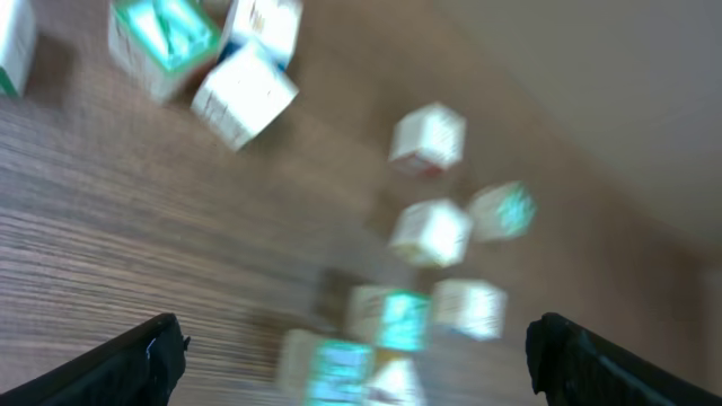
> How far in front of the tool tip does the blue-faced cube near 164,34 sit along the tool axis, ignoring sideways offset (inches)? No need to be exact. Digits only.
3
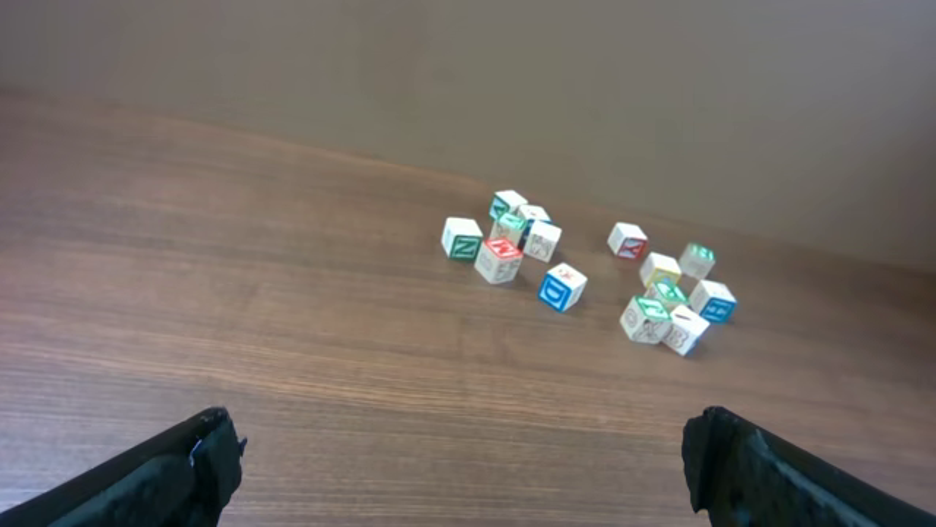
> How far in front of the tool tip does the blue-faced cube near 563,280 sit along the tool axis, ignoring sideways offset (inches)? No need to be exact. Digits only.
12
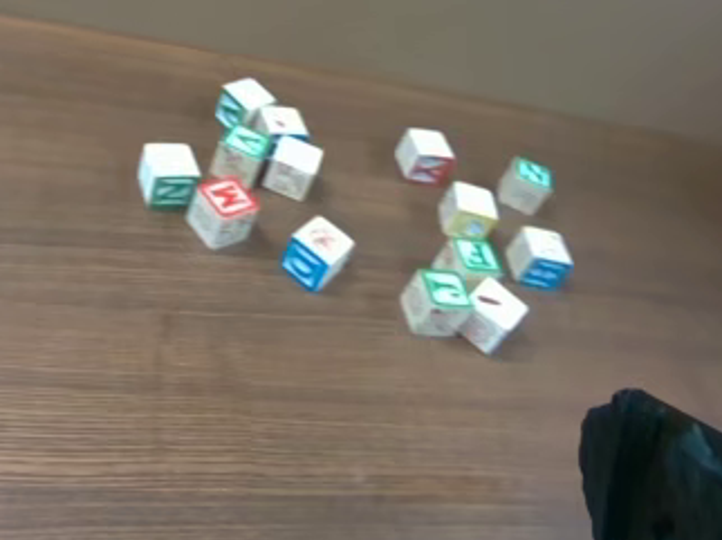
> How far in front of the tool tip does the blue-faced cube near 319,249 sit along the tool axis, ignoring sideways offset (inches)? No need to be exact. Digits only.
12
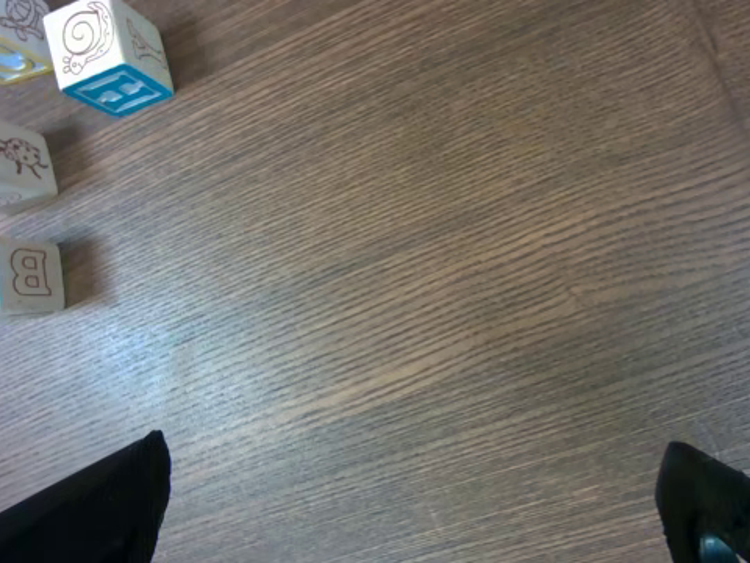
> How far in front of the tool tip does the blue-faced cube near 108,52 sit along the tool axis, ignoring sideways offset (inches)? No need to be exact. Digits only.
5
